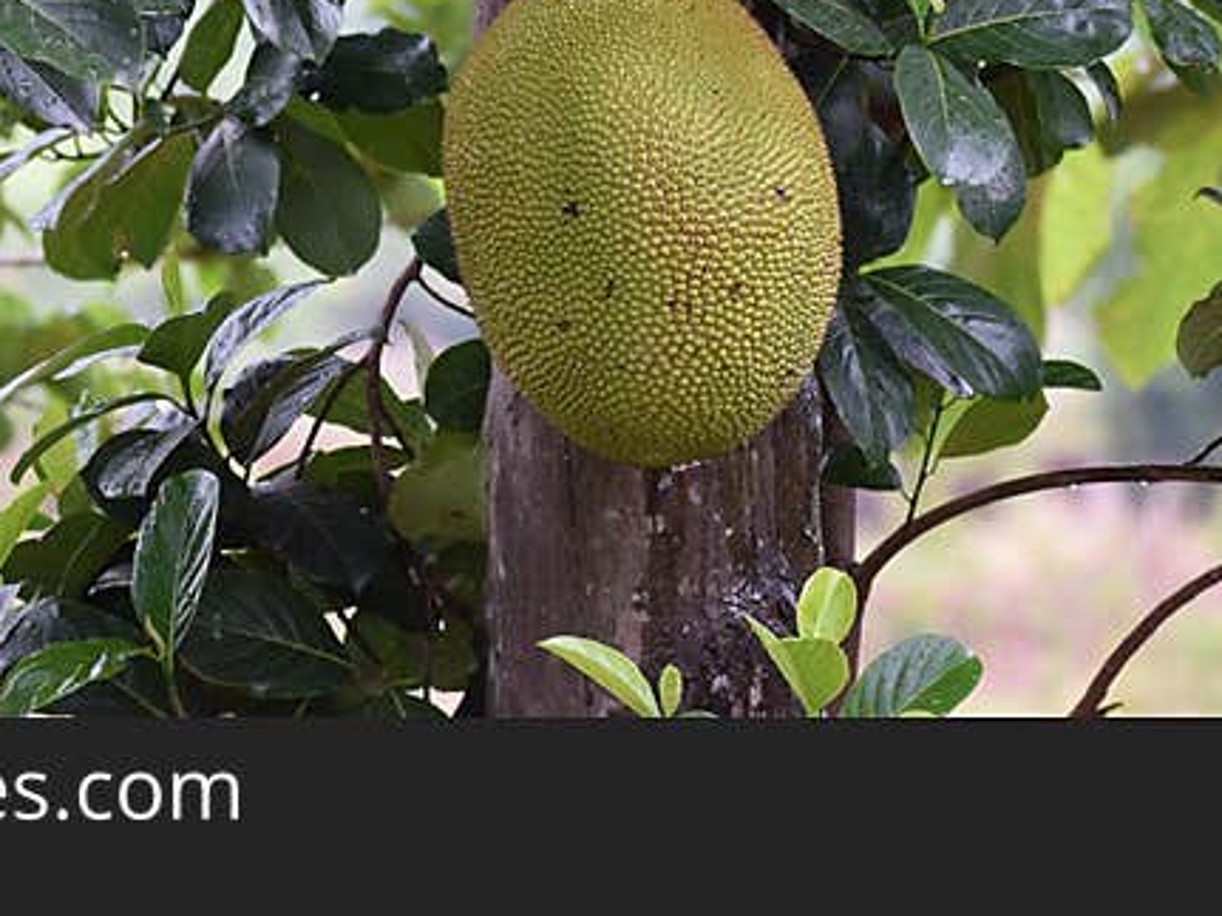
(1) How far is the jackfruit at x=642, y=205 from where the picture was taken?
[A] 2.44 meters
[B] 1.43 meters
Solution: A
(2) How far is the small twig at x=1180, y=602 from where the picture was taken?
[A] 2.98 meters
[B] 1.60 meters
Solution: A
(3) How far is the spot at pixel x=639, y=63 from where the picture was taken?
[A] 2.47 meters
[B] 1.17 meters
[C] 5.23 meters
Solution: A
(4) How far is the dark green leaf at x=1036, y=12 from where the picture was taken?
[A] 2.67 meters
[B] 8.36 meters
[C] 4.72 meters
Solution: A
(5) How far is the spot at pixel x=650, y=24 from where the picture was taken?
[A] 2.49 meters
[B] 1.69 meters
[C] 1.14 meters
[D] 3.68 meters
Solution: A
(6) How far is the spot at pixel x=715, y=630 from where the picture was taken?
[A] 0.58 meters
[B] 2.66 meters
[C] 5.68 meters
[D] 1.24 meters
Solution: B
